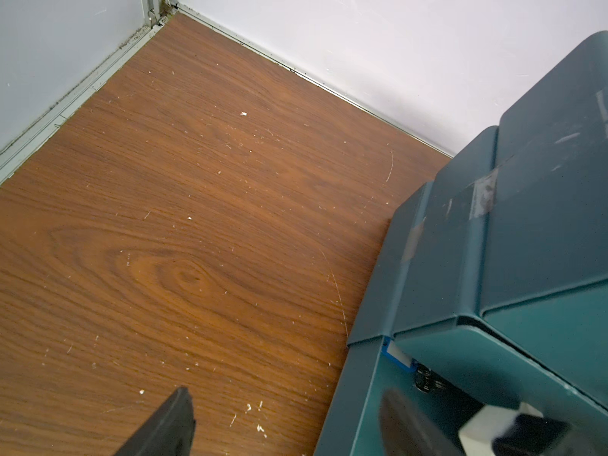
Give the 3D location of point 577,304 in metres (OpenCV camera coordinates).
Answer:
(0.114, 0.030, 0.114)

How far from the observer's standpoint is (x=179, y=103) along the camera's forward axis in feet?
1.136

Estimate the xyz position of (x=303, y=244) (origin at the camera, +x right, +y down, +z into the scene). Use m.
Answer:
(-0.001, 0.020, 0.313)

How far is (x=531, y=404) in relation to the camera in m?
0.177

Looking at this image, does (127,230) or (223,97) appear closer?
(127,230)

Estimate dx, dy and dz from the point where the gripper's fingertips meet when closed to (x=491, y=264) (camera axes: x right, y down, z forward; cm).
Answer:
(11.7, -3.7, 6.8)

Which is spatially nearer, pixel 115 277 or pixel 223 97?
pixel 115 277

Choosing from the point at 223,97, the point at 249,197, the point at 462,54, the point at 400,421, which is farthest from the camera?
the point at 462,54

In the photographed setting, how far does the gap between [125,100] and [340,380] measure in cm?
39.7

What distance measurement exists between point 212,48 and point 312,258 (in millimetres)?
361

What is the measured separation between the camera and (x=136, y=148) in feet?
0.957

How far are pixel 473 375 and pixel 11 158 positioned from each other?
44.8 cm

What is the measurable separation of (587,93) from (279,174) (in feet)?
0.886

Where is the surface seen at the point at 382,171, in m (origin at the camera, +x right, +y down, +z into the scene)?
(0.125, -0.083, 0.431)

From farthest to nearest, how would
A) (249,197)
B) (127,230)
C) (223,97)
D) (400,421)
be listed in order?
(223,97) > (249,197) > (127,230) > (400,421)

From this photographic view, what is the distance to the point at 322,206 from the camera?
1.154 feet

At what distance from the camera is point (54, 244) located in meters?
0.217

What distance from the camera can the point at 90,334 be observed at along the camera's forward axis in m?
0.196

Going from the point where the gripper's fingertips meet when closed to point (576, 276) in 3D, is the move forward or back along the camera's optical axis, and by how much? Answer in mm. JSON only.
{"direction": "forward", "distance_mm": 22}

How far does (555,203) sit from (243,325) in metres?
0.240

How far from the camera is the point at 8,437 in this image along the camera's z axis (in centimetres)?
15.3

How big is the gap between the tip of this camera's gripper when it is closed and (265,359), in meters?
0.162

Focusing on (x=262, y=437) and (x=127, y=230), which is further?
(x=127, y=230)

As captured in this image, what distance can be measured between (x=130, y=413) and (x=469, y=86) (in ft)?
1.939

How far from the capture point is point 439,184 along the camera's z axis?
297 millimetres

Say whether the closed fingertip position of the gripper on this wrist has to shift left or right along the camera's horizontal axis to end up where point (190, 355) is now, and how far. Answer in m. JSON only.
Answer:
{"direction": "left", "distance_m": 0.096}

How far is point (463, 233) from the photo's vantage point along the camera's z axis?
0.199 metres
